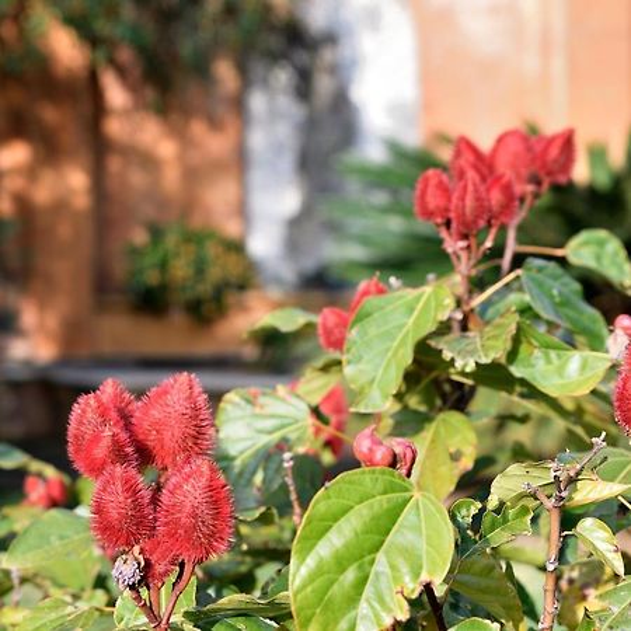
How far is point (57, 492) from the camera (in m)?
1.203
